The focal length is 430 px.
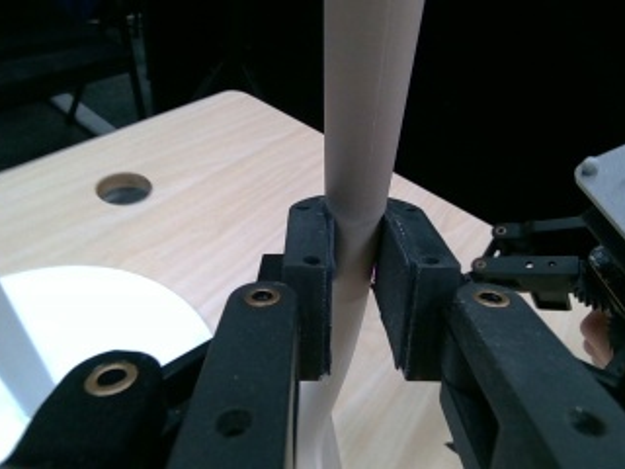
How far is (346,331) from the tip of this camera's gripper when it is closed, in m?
0.03

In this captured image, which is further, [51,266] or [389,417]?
[51,266]

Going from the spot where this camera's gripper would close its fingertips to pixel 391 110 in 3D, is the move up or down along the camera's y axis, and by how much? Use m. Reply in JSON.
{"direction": "up", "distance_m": 0.032}

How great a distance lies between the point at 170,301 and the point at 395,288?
25.7cm

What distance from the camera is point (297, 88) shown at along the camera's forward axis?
1.48 meters

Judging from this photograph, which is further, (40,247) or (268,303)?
(40,247)

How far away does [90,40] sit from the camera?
1.09 metres

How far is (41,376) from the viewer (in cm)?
22.8

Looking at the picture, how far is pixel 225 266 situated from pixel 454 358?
0.30 metres

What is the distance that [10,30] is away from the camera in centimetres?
102.7

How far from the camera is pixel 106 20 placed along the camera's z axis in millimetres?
1219

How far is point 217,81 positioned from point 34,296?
1.35m

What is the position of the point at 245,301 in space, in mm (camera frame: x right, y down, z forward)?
(-12, 12, 74)

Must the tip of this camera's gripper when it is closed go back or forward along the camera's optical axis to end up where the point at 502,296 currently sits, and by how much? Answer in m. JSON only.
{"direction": "back", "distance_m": 0.037}

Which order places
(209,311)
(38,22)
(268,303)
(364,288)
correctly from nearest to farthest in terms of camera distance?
(268,303), (364,288), (209,311), (38,22)

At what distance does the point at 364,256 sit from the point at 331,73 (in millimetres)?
49

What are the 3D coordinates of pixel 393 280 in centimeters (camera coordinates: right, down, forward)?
(1.8, 1.0, 9.4)

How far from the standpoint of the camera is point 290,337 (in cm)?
6.5

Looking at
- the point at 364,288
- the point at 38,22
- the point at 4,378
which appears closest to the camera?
the point at 364,288

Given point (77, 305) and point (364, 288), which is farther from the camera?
point (77, 305)

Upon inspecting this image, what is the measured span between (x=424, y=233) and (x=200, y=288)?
0.28 m

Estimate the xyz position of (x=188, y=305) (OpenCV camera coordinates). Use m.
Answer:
(-0.091, 0.053, 0.315)

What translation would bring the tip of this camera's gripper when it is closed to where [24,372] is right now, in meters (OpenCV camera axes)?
(-0.158, 0.062, 0.103)

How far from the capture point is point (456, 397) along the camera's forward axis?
0.08 m

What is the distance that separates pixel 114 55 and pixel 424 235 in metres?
1.22

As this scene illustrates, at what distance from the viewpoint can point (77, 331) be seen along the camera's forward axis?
0.28 metres

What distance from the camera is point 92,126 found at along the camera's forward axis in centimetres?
149.9
